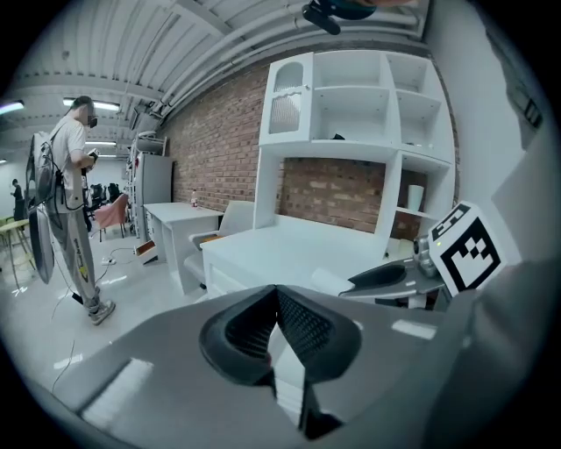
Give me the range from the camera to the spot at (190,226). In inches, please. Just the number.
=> 39.7
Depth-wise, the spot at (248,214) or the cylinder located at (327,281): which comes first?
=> cylinder located at (327,281)
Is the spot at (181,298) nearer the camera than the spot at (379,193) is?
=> no
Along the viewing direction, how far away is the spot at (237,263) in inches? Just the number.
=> 16.7
